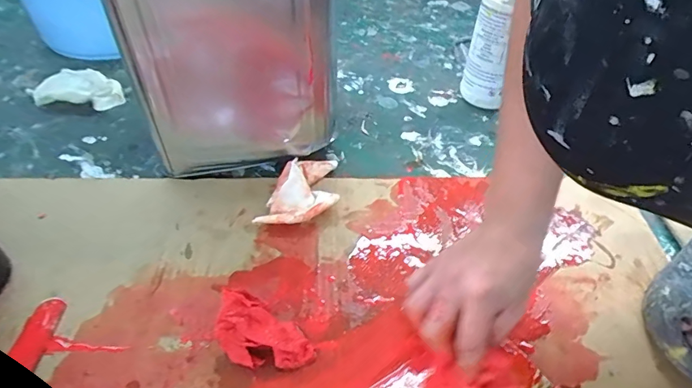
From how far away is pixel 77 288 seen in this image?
17.40 inches

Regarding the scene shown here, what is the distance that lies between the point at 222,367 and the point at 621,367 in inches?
14.57

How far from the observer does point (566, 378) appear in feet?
1.299

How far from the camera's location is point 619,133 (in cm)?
15.7

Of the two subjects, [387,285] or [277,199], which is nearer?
[387,285]

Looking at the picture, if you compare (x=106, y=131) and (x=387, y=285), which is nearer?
(x=387, y=285)

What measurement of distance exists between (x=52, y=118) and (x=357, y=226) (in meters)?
0.499

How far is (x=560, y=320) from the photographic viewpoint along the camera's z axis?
436 mm

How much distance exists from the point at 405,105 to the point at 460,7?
18.53 inches

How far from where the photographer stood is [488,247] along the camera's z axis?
37.8cm

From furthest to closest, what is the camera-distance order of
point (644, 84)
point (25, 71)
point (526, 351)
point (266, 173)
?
point (25, 71), point (266, 173), point (526, 351), point (644, 84)

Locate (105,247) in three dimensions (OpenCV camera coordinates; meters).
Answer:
(-0.265, 0.059, 0.479)

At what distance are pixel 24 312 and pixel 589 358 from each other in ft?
1.791

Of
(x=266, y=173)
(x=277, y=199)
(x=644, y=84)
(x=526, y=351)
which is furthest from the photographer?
(x=266, y=173)

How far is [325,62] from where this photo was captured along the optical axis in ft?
1.656

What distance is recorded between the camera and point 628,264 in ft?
1.599

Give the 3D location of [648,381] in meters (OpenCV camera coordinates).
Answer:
(0.278, 0.172, 0.398)

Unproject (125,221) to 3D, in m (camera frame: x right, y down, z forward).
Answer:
(-0.255, 0.032, 0.504)

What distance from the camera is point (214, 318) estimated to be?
42.6 cm

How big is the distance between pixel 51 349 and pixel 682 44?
50.0cm

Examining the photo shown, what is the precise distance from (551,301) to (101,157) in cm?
59.5

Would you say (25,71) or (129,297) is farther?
(25,71)

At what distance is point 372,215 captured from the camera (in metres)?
0.528
